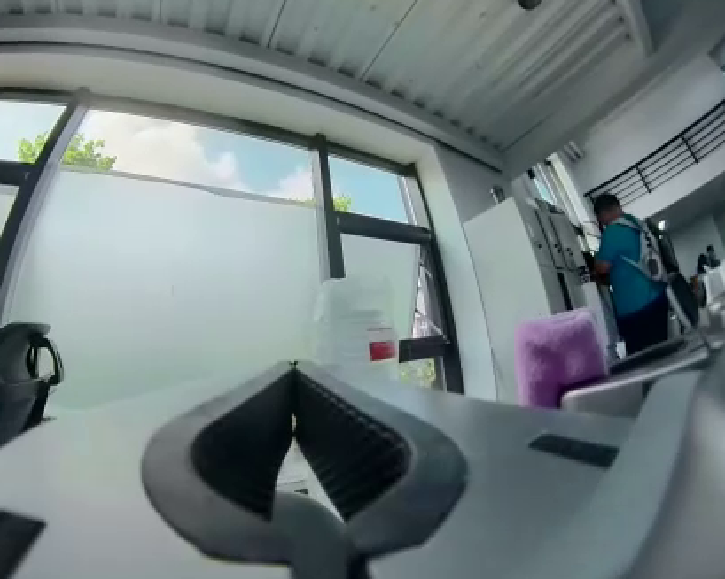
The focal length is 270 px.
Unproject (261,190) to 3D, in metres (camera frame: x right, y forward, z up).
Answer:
(-0.582, 1.408, 0.580)

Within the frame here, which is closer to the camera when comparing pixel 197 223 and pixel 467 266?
pixel 197 223

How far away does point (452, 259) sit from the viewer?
1.926 metres

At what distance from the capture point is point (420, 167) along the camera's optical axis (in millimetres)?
2118

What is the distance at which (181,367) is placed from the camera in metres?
1.016

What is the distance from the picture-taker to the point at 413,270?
6.581 ft

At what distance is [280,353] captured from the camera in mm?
1299

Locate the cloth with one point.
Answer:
(557, 356)

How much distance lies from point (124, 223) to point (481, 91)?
2.717 m

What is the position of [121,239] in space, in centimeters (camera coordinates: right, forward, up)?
(-113.0, 91.7, 18.7)

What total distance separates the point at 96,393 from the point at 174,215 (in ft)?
3.093

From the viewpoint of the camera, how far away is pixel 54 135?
2.063ft

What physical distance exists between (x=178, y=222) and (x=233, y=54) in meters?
1.051

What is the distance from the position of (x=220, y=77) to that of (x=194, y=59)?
0.207 metres

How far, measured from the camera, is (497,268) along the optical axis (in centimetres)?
167.0

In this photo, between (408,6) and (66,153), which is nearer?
(66,153)

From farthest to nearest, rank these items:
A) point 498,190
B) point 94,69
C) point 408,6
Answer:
point 498,190 → point 408,6 → point 94,69

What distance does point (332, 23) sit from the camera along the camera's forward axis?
1.108 m
